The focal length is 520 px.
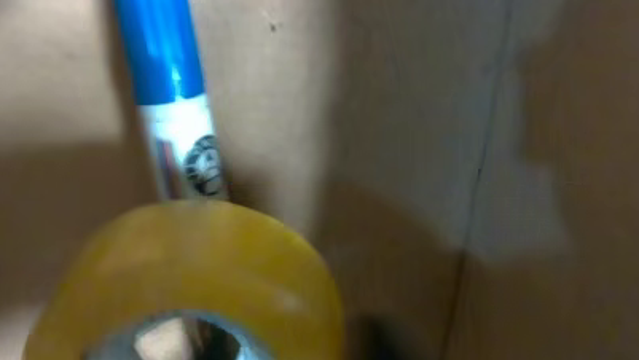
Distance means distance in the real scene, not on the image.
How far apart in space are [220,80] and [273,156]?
0.021 m

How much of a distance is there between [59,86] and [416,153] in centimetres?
8.3

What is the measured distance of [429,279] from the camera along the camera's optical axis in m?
0.134

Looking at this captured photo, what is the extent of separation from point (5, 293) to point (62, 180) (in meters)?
0.035

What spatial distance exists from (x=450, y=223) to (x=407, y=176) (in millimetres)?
17

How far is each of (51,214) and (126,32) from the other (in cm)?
5.4

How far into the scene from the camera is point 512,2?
0.111m

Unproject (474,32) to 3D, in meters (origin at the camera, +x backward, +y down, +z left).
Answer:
(-0.114, -0.032, -0.034)

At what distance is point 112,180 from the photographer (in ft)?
0.390

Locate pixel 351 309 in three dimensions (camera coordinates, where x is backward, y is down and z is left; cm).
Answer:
(-13.5, 3.3, -0.8)

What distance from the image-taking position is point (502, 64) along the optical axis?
11.5cm

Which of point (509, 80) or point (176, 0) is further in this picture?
point (509, 80)

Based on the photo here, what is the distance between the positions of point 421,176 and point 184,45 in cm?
6.3

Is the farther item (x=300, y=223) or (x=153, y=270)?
(x=300, y=223)

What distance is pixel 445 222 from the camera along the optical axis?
0.129 metres

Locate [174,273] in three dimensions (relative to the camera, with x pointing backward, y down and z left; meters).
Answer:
(-0.083, 0.015, 0.024)

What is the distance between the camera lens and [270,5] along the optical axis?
11.0 cm

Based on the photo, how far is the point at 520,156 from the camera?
11.4 centimetres

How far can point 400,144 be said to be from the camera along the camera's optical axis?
0.123m

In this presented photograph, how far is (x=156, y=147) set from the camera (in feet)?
0.318

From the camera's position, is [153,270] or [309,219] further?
[309,219]
